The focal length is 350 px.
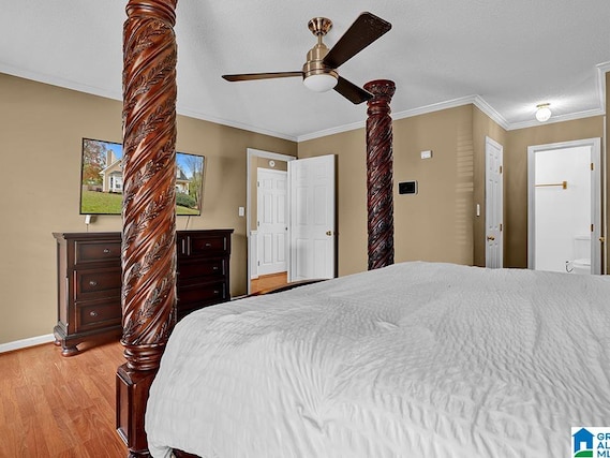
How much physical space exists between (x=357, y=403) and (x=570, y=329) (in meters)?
0.63

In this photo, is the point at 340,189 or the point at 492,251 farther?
the point at 340,189

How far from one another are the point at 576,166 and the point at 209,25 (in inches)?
228

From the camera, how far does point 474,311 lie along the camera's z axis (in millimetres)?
1140

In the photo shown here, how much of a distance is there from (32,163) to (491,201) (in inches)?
200

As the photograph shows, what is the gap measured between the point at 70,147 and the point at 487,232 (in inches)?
187

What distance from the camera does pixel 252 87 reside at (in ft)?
12.2

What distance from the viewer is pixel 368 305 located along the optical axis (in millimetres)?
1265

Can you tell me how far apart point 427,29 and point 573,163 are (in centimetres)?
443

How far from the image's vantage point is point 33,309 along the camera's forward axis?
3333 millimetres

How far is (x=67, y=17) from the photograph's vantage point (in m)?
2.43

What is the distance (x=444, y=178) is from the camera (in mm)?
4185

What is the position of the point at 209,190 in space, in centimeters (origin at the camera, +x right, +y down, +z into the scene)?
(-128, -52, 470)

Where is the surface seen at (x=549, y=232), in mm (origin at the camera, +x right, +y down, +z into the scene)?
(3997, 54, 5656)

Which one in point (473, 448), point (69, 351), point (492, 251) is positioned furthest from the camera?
point (492, 251)

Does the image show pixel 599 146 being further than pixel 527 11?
Yes

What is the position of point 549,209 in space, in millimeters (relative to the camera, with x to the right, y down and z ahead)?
(4000, -315, 5660)

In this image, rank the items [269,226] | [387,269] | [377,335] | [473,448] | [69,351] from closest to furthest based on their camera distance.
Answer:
[473,448] → [377,335] → [387,269] → [69,351] → [269,226]

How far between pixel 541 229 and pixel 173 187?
6142mm

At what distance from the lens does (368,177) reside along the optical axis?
3.21 m

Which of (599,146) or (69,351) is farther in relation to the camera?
(599,146)

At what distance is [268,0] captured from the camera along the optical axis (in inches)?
88.2

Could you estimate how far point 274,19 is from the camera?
8.08ft
